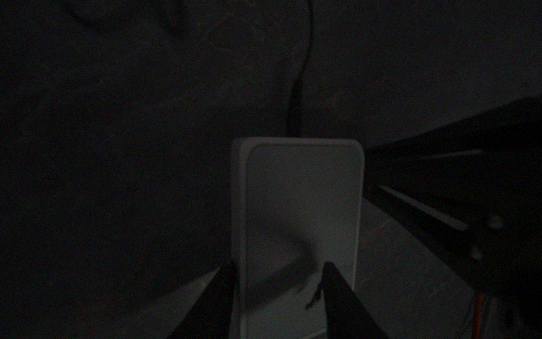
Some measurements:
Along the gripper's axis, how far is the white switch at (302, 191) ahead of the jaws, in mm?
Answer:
16 millimeters
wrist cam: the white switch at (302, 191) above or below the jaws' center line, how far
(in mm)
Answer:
37 millimeters up
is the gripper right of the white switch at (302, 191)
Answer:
No
